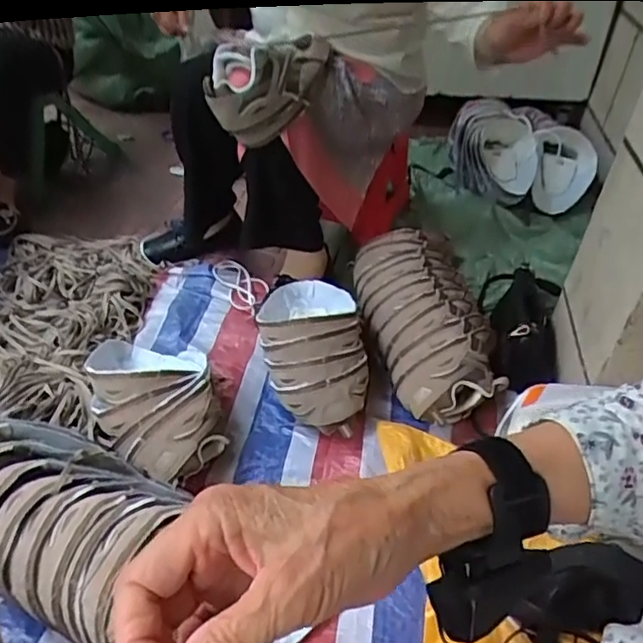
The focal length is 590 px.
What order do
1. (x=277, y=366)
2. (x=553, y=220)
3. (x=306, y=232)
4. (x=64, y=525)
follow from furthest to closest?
(x=553, y=220) > (x=306, y=232) > (x=277, y=366) > (x=64, y=525)

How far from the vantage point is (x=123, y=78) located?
6.844 feet

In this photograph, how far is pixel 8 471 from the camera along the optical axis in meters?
0.738

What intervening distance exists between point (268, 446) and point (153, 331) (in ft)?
1.274

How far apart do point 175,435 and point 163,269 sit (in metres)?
0.608

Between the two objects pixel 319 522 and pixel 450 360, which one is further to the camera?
pixel 450 360

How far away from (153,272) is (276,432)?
21.18 inches

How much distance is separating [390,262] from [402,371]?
0.271 m

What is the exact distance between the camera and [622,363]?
93.6 cm

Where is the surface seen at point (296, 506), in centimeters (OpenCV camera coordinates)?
(-1.1, 8.0, 25.6)

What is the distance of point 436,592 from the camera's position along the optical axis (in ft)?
1.000

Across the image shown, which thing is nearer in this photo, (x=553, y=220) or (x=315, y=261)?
(x=315, y=261)

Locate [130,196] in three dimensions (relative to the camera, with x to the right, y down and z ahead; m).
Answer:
(-0.534, -0.349, 1.654)

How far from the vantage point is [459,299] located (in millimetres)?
1160

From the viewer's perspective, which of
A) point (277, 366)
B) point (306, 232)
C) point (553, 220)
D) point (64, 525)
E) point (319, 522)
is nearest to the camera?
point (319, 522)

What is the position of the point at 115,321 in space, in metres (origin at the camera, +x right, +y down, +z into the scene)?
(-0.410, -0.001, 1.182)

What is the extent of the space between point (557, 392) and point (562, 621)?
34.7 centimetres

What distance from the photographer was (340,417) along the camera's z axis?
979 mm

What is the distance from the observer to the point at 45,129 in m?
1.592

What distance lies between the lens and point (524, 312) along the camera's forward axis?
4.452 ft

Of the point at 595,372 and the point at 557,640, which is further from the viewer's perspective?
the point at 595,372

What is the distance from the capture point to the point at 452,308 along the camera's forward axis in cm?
110.1

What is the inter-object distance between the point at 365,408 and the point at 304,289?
28.6cm
